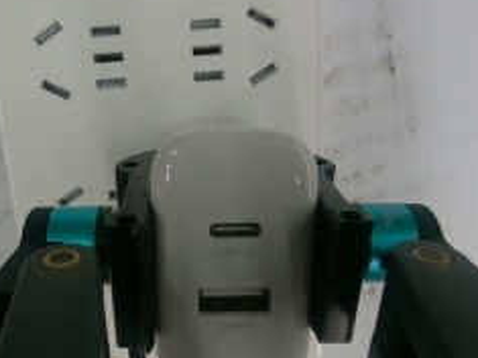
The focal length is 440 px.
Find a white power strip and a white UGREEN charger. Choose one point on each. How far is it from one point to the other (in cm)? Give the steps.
White power strip: at (133, 51), depth: about 10.9 cm
White UGREEN charger: at (234, 169), depth: about 9.0 cm
Gap in the image plane: about 3.9 cm
Depth gap = 10.9 - 9.0 = 1.9 cm
Straight-line distance = sqrt(gap in the image plane^2 + depth gap^2) = sqrt(3.9^2 + 1.9^2) = 4.3 cm
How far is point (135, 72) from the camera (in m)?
0.111
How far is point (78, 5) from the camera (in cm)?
10.6
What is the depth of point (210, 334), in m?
0.097
